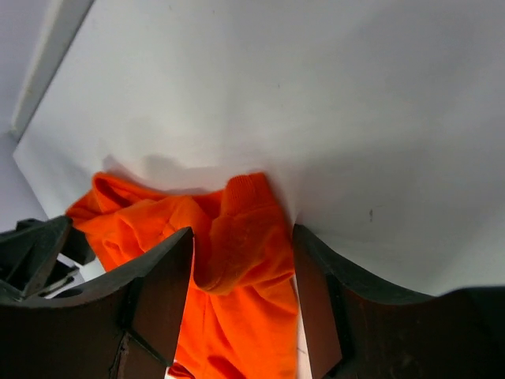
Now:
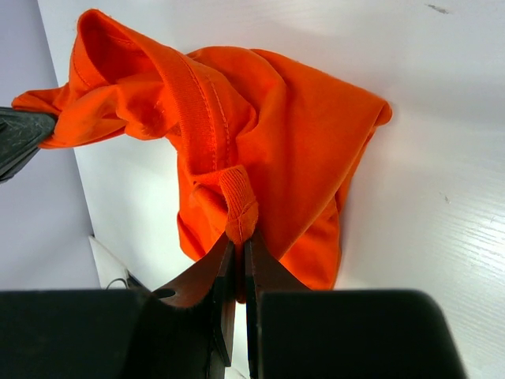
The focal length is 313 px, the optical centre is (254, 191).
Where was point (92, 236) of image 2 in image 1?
out of view
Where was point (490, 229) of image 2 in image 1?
out of view
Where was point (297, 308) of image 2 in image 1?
on the gripper
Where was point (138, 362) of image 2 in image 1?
on the gripper
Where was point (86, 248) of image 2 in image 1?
out of view
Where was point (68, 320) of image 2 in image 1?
on the gripper
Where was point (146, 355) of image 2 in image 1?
on the gripper
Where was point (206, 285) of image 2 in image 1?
on the gripper
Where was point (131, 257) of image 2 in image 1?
out of view
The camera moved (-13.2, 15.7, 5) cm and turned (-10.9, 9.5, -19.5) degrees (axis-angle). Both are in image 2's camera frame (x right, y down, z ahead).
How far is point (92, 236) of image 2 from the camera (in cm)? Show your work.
In image 1: out of view, so can't triangulate
Depth by eye ~ 74.9 cm
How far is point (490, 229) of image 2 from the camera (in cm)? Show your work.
In image 1: out of view, so can't triangulate
Depth by eye ~ 18.0 cm
